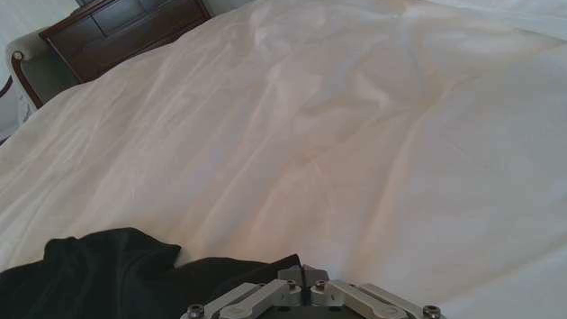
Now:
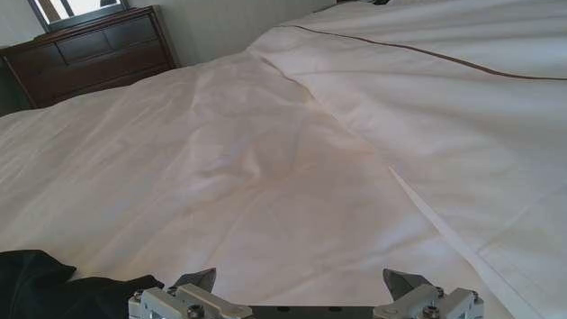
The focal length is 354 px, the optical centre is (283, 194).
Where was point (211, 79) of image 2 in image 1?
[269, 12]
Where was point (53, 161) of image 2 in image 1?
[118, 128]
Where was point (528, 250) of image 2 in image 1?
out of view
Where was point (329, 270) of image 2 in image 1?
out of view
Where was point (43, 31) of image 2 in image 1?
[78, 6]
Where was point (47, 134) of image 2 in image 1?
[104, 102]
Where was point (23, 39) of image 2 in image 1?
[61, 17]
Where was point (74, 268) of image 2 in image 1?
[178, 247]
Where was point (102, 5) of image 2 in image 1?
out of view
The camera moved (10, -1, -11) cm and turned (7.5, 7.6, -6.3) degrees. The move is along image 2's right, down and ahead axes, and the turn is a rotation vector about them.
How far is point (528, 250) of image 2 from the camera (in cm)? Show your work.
Match in image 1: out of view, so can't triangulate
Estimated depth ≈ 22.2 cm
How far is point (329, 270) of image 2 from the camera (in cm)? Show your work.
Match in image 1: out of view, so can't triangulate
Estimated depth ≈ 30.7 cm
